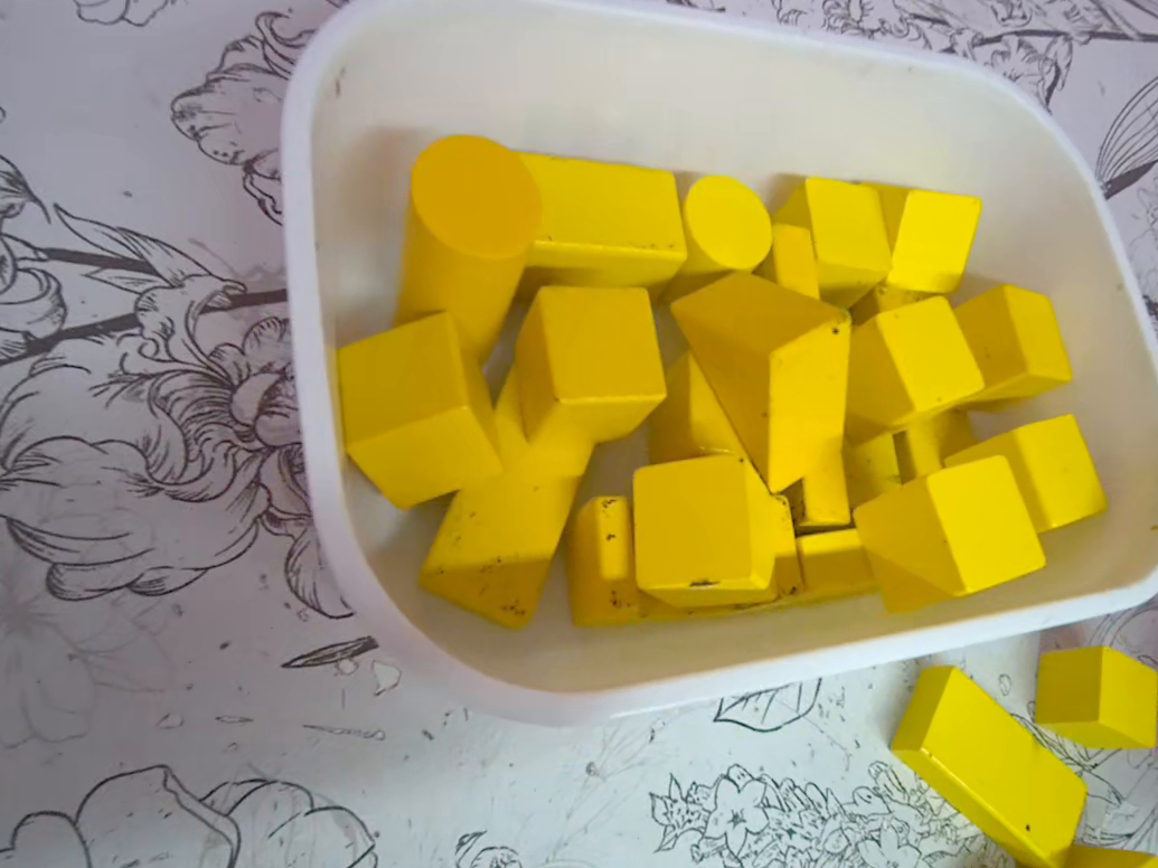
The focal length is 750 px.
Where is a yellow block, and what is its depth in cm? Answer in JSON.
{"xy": [965, 745], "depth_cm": 23.1}
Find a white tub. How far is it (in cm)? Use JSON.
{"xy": [606, 78], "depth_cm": 20.6}
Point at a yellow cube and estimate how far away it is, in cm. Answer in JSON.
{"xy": [420, 437], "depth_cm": 17.2}
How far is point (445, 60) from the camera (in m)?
0.19
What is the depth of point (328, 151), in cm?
16.9
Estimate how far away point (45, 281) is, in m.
0.19
